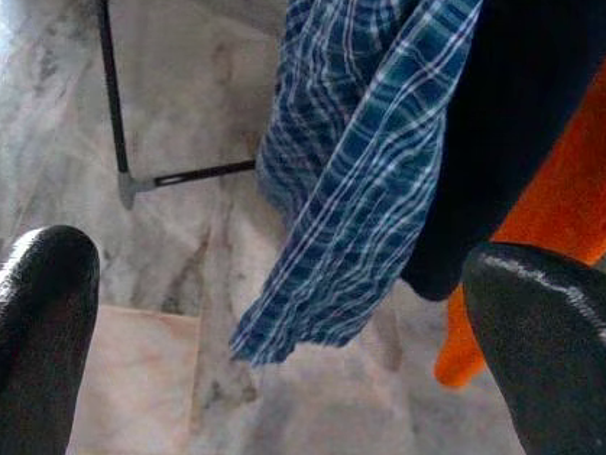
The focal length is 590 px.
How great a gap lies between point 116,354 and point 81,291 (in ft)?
2.556

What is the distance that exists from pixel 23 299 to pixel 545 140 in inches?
14.35

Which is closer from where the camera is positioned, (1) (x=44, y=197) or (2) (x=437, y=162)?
(2) (x=437, y=162)

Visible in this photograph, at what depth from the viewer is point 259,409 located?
0.817 m

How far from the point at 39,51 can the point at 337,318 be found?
103.8cm

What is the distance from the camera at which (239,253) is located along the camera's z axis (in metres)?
0.967

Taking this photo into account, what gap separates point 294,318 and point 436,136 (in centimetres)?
14.9

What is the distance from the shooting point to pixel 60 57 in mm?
1170

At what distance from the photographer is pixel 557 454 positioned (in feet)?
0.265

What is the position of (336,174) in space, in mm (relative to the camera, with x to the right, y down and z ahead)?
(17, -27, 303)

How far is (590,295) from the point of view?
7.8 centimetres

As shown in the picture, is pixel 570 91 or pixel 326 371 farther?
pixel 326 371

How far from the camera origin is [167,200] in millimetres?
998

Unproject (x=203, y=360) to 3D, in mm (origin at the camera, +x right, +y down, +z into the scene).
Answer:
(-143, 192, 838)

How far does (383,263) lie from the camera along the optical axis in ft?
1.202

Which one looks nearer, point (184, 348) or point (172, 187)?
point (184, 348)

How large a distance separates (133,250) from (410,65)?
2.383ft

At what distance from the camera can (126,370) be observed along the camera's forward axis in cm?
80.0

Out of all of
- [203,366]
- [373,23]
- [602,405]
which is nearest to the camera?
[602,405]

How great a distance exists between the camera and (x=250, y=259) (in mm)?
965

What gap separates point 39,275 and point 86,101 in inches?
44.33

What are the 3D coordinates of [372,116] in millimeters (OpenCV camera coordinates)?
(33, -53, 288)

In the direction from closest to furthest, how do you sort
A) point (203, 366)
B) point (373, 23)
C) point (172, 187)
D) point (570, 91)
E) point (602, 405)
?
point (602, 405) < point (373, 23) < point (570, 91) < point (203, 366) < point (172, 187)
